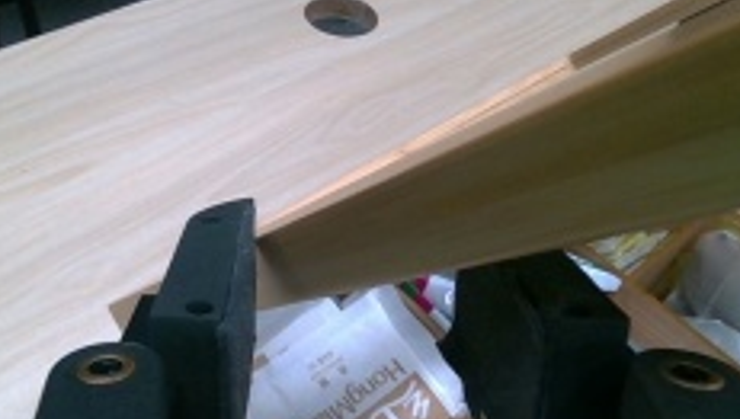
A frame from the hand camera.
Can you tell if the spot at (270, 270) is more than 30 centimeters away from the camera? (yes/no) no
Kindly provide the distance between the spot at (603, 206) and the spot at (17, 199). 31.9 centimeters
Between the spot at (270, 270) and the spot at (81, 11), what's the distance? 151.9 centimeters
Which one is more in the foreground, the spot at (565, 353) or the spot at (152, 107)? the spot at (565, 353)
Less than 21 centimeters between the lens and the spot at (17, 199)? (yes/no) no
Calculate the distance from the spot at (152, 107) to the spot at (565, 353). 34.3 centimeters
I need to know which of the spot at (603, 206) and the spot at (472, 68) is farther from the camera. the spot at (472, 68)
